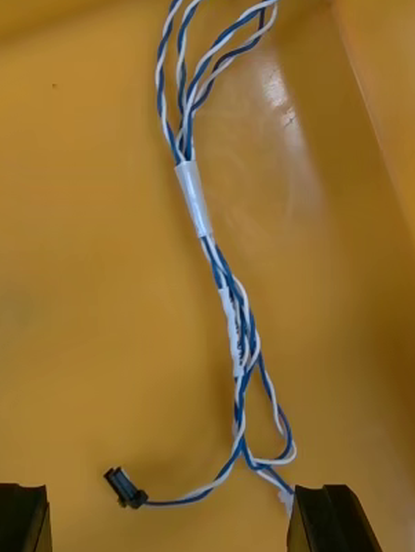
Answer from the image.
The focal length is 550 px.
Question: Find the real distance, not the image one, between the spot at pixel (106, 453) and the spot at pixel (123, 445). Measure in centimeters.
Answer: 0.5 centimeters

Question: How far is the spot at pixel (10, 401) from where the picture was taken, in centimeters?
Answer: 14.6 centimeters

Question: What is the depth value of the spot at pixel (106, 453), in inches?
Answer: 5.9 inches

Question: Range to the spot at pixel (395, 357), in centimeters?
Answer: 15.9 centimeters

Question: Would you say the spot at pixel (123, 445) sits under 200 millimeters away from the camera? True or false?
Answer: true

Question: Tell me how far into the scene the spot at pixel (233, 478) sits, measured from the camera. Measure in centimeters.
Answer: 15.6 centimeters

